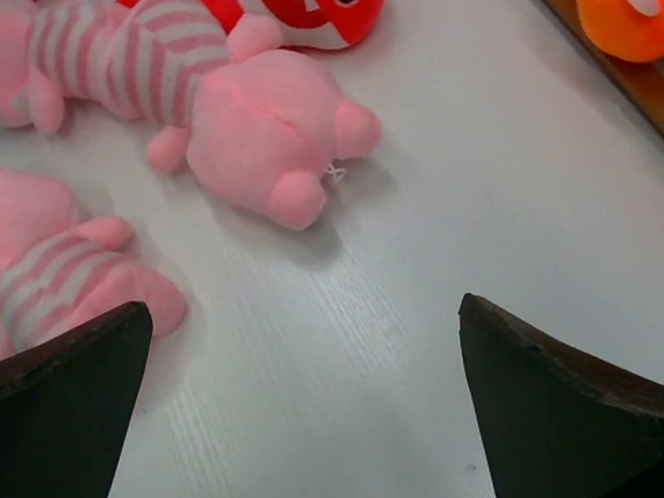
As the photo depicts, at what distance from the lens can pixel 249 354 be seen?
1.132ft

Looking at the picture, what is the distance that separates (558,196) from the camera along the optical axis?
0.363 metres

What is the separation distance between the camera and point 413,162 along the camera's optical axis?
390mm

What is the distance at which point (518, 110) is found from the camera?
0.397 m

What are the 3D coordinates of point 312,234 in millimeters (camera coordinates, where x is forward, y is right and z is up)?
(376, -13, 11)

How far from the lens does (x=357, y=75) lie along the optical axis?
432 mm

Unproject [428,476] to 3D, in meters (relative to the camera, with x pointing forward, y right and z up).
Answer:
(0.301, 0.054, -0.127)

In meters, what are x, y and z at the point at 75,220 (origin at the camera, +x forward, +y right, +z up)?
(0.357, -0.173, 0.019)

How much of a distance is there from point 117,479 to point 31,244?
0.153 m

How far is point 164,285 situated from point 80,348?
0.243 meters

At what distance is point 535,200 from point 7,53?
1.330 ft

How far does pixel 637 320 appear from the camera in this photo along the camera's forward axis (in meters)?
0.321

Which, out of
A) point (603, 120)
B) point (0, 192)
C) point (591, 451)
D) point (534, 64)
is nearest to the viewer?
point (591, 451)

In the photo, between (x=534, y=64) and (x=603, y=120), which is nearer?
(x=603, y=120)

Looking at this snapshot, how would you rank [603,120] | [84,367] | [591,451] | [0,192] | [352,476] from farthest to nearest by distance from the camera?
[603,120] → [0,192] → [352,476] → [84,367] → [591,451]

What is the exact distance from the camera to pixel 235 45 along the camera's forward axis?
361 millimetres

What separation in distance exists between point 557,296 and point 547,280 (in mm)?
12

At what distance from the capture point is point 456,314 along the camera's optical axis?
33.8 cm

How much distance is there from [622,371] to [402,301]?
254 millimetres

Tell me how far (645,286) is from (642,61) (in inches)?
5.74

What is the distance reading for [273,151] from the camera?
0.331 metres

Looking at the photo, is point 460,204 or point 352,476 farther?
point 460,204
